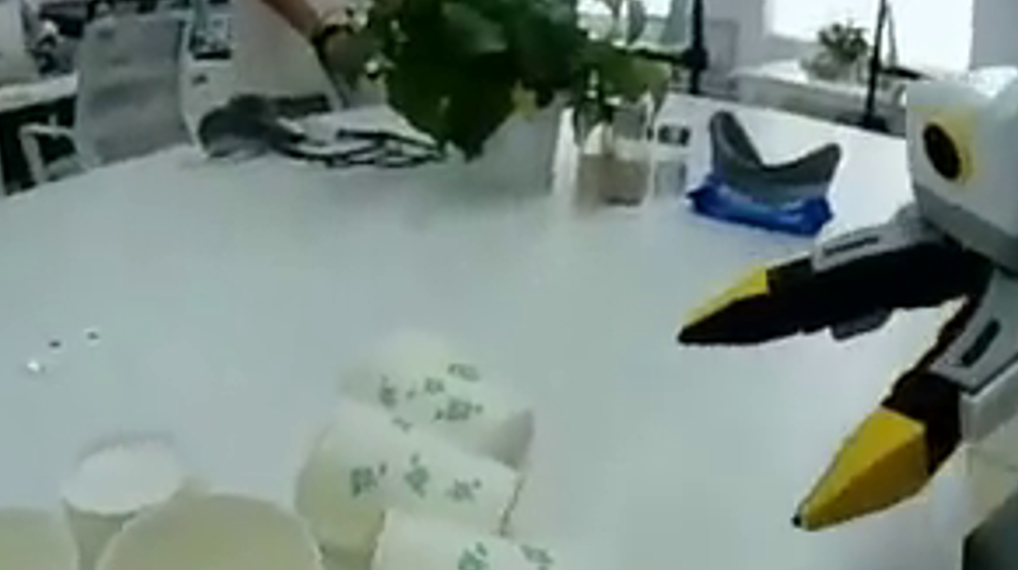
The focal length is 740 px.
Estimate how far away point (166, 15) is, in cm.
222.1
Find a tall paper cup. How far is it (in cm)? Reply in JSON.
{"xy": [414, 379], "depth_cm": 36.7}
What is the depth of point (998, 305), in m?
0.207
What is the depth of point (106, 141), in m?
2.217
